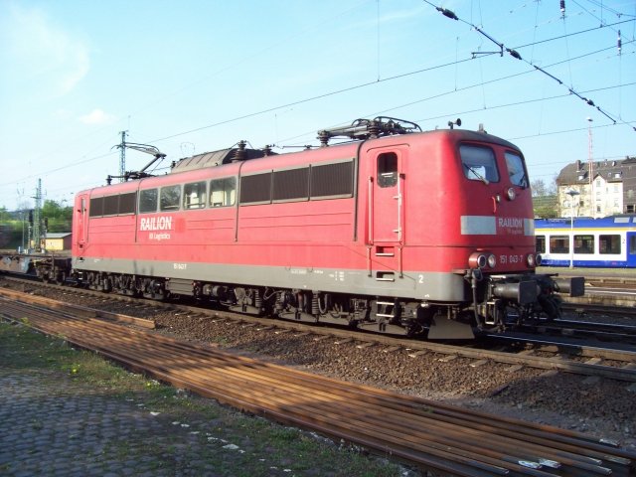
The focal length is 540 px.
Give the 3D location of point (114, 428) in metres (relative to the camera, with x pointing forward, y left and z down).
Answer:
(5.20, 1.94, 1.82)

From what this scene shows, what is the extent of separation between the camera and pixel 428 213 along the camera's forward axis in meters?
8.55

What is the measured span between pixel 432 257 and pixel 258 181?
467cm

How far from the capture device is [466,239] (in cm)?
833

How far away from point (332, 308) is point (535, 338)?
3769 millimetres

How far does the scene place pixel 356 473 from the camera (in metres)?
4.24

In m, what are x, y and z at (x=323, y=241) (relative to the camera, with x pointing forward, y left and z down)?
(10.06, -0.10, 0.06)

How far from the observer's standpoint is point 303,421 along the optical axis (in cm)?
540

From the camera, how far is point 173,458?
174 inches

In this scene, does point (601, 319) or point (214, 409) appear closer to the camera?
point (214, 409)

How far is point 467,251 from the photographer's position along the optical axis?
8.32 metres

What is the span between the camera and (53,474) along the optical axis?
4102mm

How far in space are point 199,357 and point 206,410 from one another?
9.02 ft

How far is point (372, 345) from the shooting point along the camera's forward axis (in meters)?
9.58

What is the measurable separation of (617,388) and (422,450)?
3612 mm

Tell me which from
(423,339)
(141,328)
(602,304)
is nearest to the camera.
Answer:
(423,339)

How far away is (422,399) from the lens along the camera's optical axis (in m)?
6.17

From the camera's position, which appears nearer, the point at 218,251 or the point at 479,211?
the point at 479,211

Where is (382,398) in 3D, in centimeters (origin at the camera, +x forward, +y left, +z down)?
(622, -73, 184)

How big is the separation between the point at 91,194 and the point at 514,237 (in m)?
15.2

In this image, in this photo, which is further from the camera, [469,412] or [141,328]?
[141,328]

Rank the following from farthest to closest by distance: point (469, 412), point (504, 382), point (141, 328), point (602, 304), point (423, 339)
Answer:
point (602, 304) → point (141, 328) → point (423, 339) → point (504, 382) → point (469, 412)

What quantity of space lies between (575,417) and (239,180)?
8.34 m
